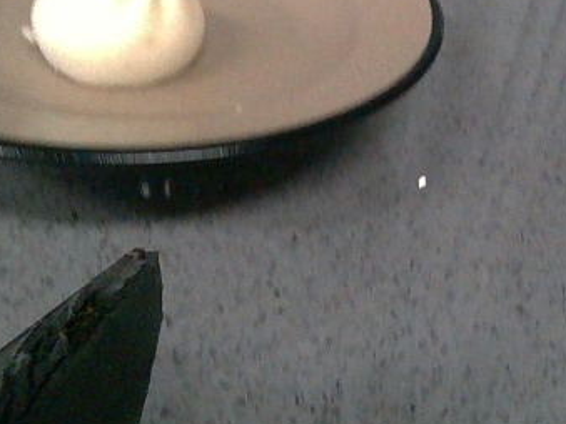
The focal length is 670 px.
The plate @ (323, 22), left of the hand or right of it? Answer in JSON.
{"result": "left"}

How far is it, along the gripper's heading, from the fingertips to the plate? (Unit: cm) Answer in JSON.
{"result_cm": 19.5}

